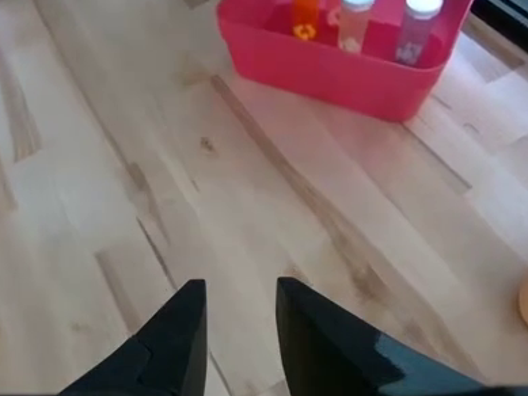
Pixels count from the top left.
Prompt: Which side should I shove the pink bin at [363, 82] from, right or left, so it slides out of the frame across the closer side edge?
Response: left

Prompt: Scanning the photo from its left edge to its right, does the centre come after or before the white cap at [432, 4]?
Response: before

